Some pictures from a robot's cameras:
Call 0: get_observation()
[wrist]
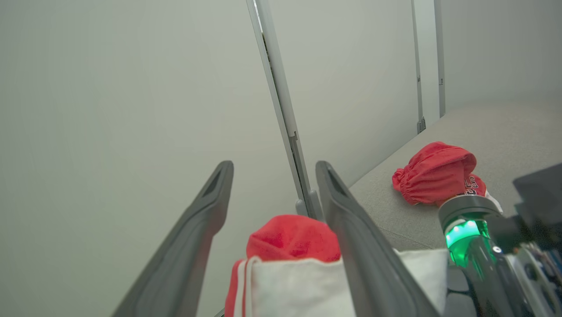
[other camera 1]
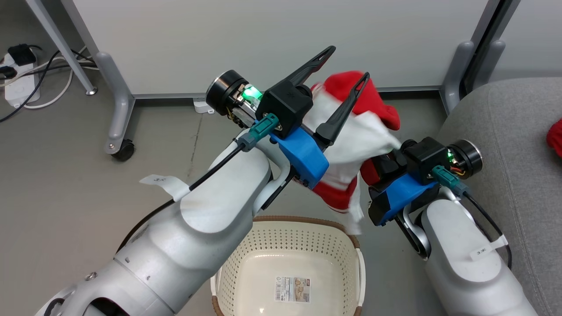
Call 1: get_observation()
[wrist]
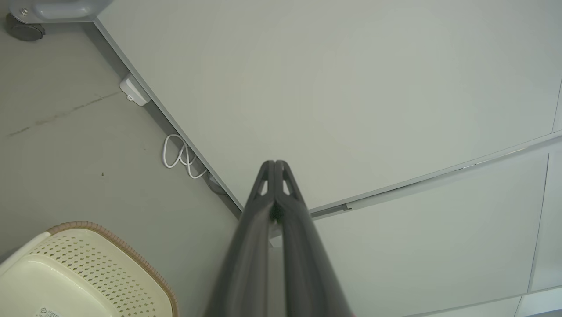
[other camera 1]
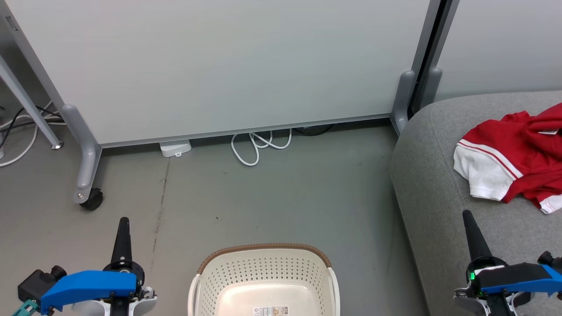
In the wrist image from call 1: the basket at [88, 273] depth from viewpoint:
39.2 cm
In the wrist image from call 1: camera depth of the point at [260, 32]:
57.9 cm
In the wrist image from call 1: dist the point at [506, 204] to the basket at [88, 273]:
139.3 cm
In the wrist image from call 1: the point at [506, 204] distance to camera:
85.5 cm
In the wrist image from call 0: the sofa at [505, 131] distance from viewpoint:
65.0 cm
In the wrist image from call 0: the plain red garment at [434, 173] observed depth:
42.2 cm
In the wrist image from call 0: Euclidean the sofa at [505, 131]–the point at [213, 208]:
93.7 cm
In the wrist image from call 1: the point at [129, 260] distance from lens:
38.2 cm
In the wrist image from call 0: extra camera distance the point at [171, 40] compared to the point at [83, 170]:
6.8 cm
